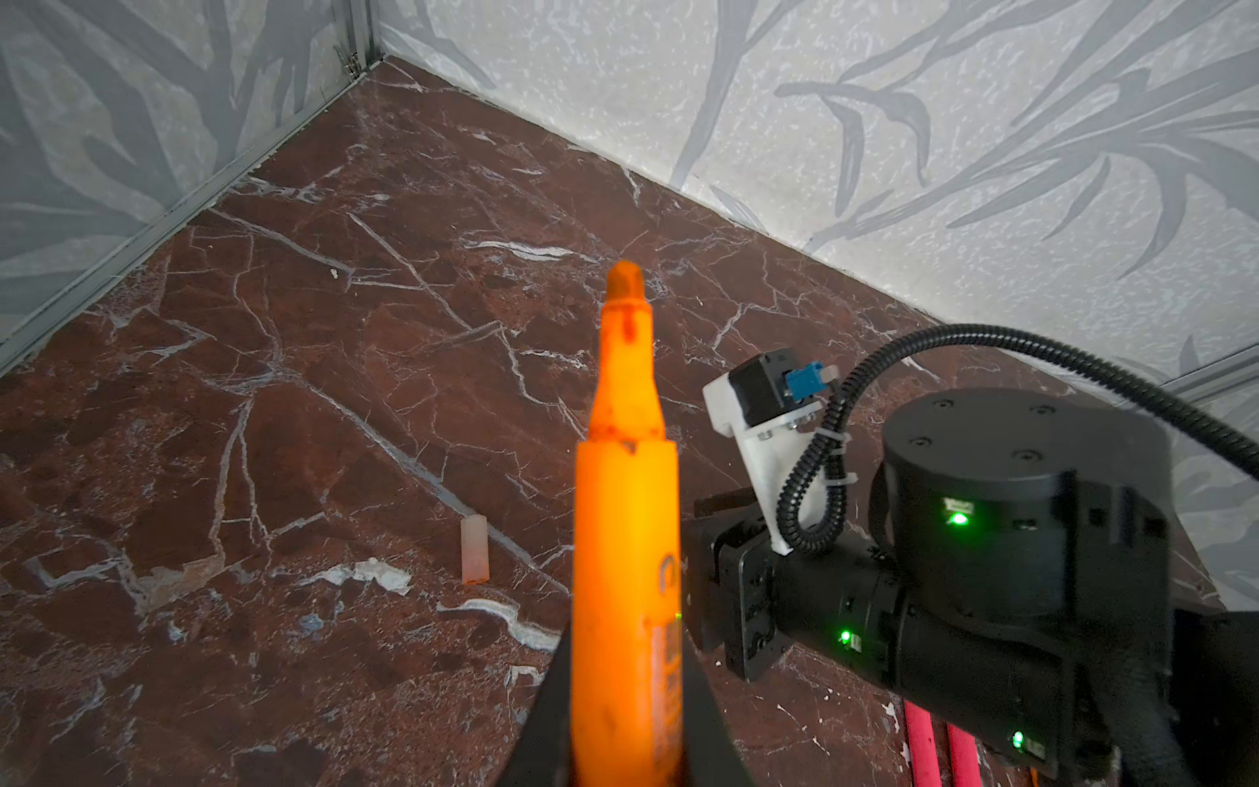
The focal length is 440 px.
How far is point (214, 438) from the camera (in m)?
0.26
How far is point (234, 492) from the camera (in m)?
0.25
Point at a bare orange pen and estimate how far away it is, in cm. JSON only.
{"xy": [636, 725], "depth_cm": 5.4}
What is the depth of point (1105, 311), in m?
0.61
